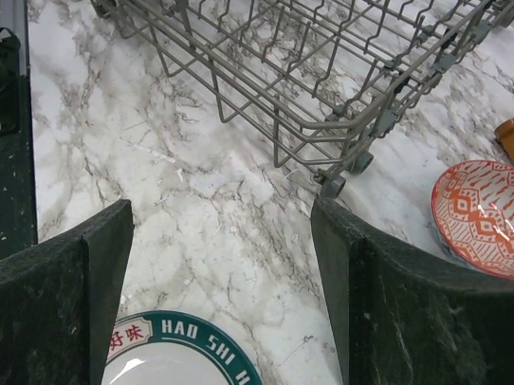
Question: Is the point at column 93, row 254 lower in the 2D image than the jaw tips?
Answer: Yes.

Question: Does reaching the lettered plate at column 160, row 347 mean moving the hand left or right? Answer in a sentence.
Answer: To grasp the lettered plate at column 160, row 347, the jaws have to slide left.

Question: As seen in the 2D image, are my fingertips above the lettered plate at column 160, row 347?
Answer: Yes.

